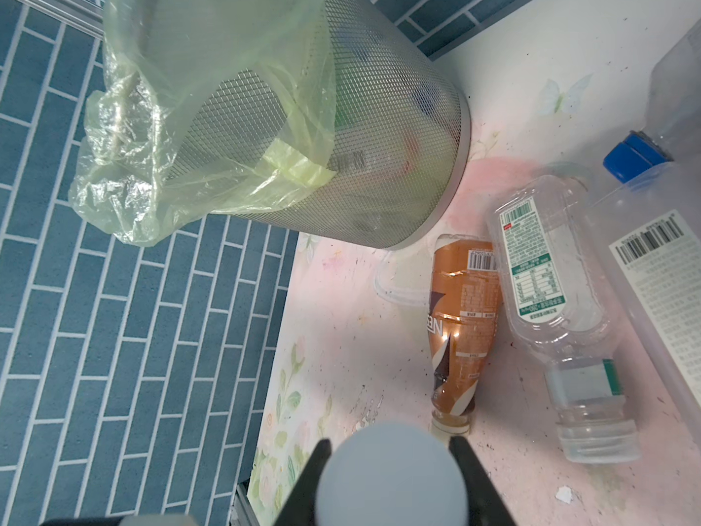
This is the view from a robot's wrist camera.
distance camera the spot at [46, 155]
57cm.
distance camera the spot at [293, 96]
23cm.
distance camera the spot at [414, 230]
38cm.
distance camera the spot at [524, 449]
24cm.
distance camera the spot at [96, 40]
60cm.
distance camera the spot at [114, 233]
25cm.
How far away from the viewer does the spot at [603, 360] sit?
18cm.
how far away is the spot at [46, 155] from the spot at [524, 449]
74cm.
